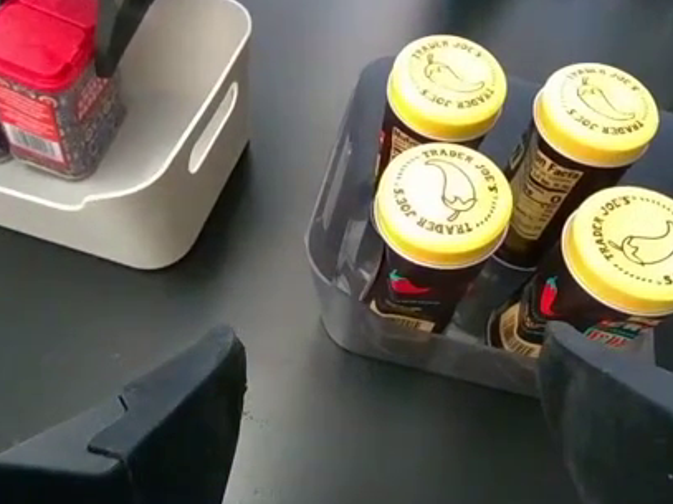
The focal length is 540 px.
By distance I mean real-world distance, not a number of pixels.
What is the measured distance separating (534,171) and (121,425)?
0.22 meters

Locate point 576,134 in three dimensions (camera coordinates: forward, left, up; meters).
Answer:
(0.214, -0.096, 0.047)

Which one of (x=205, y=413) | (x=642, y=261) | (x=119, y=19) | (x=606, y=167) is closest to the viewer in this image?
(x=205, y=413)

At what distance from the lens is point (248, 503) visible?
24.1 cm

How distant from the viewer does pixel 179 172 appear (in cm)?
24.8

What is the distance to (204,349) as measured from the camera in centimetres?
9.2

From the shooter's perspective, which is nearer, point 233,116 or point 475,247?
point 475,247

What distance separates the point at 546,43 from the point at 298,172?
0.23 meters

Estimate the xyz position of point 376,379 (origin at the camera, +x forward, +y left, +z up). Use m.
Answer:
(0.274, -0.020, -0.065)

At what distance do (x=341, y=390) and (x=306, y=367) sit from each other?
0.84 inches

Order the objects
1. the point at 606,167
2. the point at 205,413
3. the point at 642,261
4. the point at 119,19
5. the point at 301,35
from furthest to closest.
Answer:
the point at 301,35 → the point at 119,19 → the point at 606,167 → the point at 642,261 → the point at 205,413

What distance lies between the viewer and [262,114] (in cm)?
36.1

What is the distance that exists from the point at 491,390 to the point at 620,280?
0.374ft

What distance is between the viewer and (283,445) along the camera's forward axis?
255mm

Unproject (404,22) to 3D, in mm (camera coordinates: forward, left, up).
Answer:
(416, -53, 178)

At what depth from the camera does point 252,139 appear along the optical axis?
34.9 cm

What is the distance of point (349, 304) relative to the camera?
22.3 cm

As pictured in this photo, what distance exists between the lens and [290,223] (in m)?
0.32

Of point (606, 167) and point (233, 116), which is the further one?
point (233, 116)

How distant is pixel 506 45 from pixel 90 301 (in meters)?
0.34

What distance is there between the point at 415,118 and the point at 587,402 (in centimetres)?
15.4

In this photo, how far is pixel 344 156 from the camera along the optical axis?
0.842ft
